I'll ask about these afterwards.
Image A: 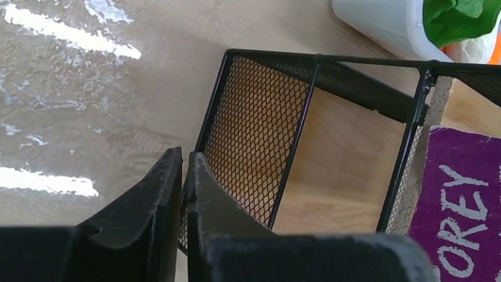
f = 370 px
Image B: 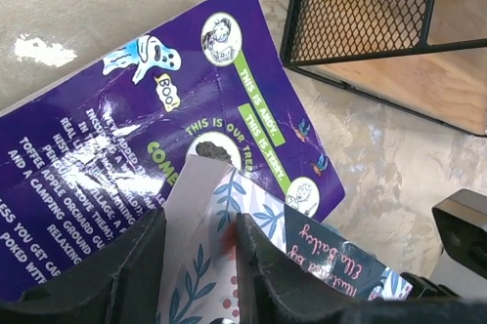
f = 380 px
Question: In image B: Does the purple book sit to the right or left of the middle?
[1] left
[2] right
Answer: 1

